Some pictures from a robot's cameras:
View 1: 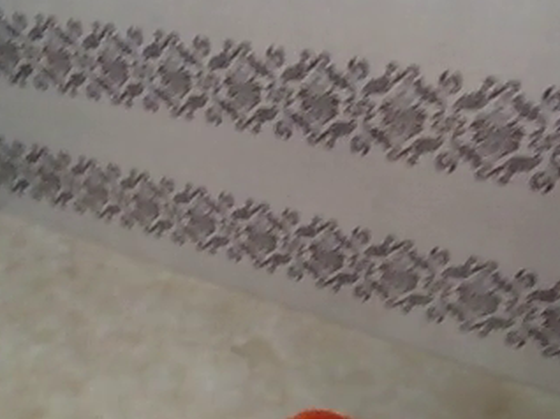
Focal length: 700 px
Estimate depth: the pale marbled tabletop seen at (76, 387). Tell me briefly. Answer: 54.7 centimeters from the camera.
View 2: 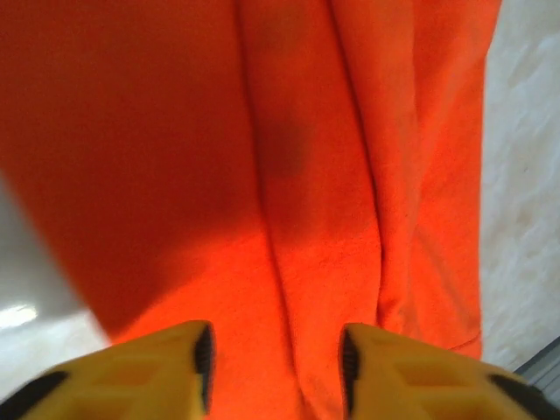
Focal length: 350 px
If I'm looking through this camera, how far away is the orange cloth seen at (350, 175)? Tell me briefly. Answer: Maybe 11.7 centimeters.
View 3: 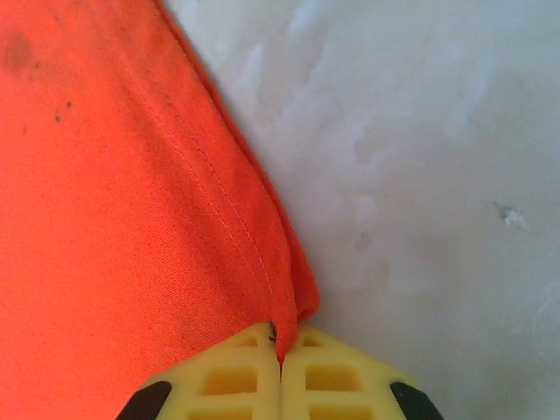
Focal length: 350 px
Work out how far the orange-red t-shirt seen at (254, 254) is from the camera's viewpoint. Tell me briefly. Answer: Somewhere near 9.5 centimeters.
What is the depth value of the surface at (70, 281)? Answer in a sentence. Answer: I'd estimate 12.2 centimeters.
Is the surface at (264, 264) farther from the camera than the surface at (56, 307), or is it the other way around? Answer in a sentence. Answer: The surface at (56, 307) is deeper.
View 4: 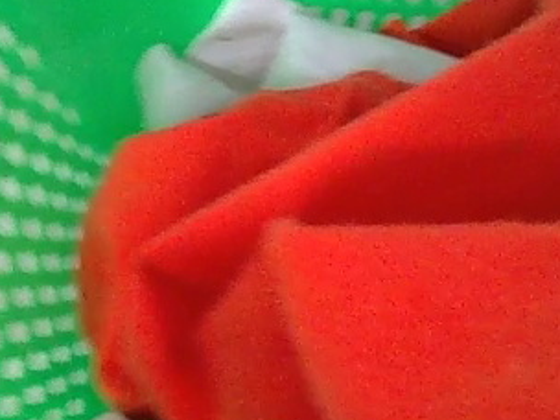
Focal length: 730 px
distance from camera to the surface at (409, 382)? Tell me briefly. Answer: Roughly 6.0 centimeters.
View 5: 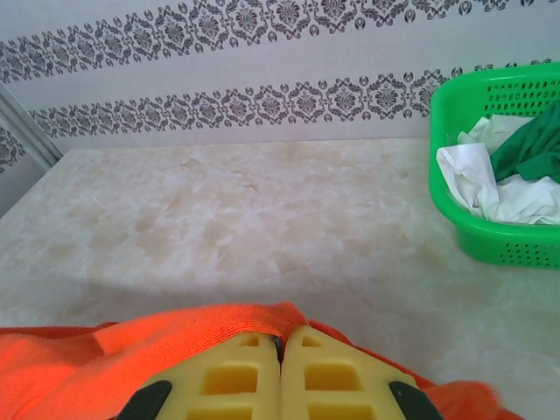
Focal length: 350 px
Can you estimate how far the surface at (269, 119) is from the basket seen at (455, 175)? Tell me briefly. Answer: Just about 33.3 centimeters.
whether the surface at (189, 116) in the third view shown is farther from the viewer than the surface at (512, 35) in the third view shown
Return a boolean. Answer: True
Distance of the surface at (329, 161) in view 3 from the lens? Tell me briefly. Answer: Maybe 8.8 centimeters.
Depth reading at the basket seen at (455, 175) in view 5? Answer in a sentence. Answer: That's 32.6 centimeters.
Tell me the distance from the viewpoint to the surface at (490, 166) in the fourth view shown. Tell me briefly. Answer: 9.7 centimeters from the camera.
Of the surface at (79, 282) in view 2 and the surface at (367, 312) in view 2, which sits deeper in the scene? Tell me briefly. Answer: The surface at (367, 312) in view 2, I'd say.
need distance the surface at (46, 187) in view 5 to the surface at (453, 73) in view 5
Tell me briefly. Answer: 76.1 centimeters
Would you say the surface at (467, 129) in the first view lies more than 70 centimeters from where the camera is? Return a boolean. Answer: False
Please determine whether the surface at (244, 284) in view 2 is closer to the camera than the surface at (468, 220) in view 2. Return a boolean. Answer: True
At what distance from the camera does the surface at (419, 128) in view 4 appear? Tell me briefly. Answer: Estimated at 9.6 centimeters.
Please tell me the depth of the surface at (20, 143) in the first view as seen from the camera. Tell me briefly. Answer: Depth: 66.3 centimeters.
